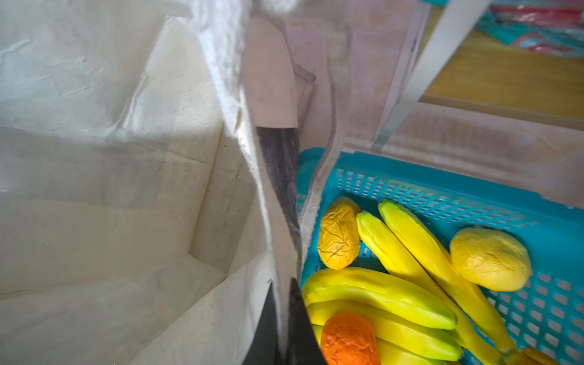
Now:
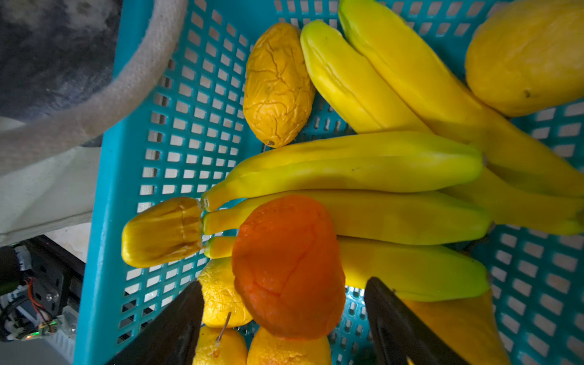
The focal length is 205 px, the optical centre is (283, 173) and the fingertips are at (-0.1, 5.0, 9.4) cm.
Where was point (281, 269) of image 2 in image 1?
out of view
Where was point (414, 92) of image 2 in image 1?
[421, 256]
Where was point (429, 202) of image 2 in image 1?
[430, 335]
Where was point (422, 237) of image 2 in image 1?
[425, 353]
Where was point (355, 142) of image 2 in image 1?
[387, 283]
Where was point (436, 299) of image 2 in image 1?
out of view
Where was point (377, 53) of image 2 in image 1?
[400, 235]
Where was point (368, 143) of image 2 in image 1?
[395, 288]
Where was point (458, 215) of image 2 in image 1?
[444, 347]
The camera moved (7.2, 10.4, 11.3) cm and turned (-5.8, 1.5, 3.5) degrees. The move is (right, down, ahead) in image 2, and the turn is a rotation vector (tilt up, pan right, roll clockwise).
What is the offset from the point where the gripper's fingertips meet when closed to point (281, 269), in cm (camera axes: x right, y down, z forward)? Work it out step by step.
Match in image 1: out of view, so can't triangulate
Depth by eye ≈ 9.3 cm
Right of the camera ≈ -0.1 cm
Down from the camera ≈ 4.1 cm
Offset = (right, down, depth) - fingertips = (-0.1, 4.1, 9.3) - (-0.1, 5.0, 9.4) = (0.0, -0.9, -0.1) cm
Between the fingers? yes
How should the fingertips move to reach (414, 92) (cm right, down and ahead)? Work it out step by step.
Match in image 1: (421, 256)
Lens distortion: small, but non-square pixels can throw off triangulation
Depth by eye ≈ 13.1 cm
Right of the camera ≈ 8.4 cm
Down from the camera ≈ -4.9 cm
Offset = (right, down, depth) - fingertips = (8.4, -4.9, 13.1) - (-0.1, 5.0, 9.4) = (8.5, -9.9, 3.7) cm
Between the fingers? no
